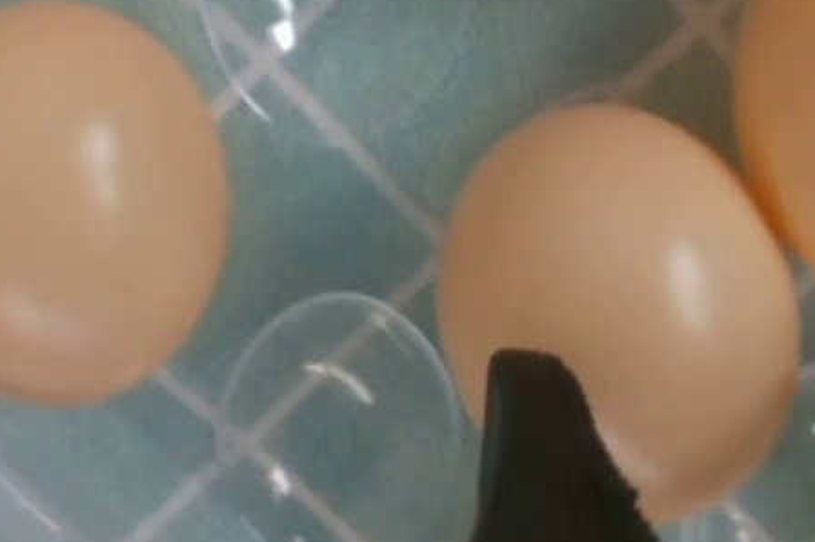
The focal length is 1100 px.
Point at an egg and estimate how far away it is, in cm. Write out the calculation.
Position in the image: (617, 299)
Edges: (457, 206), (792, 397)
Span in the image = sqrt((792 - 457)^2 + (397 - 206)^2) = 386 px
Physical span ≈ 4.6 cm
Depth = focal length * physical span / span in the image = 1100 * 4.6 / 386 = 13.1 cm
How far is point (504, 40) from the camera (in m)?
0.160
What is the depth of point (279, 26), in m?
0.164
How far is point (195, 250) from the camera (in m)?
0.137
